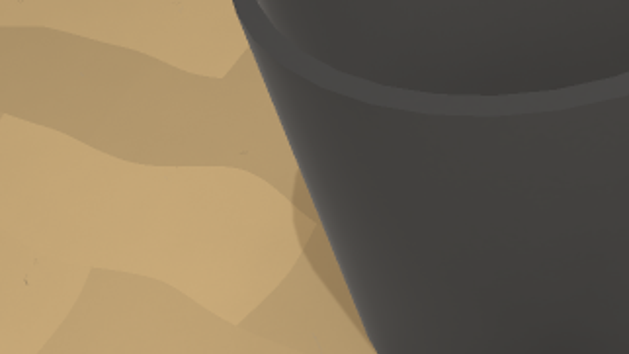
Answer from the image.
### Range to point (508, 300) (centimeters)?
11.4 centimetres

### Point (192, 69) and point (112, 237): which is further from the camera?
point (192, 69)

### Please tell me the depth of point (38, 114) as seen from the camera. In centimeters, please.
24.0 centimetres

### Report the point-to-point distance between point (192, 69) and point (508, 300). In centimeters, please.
14.3 centimetres

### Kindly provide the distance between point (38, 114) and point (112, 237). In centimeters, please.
5.5 centimetres

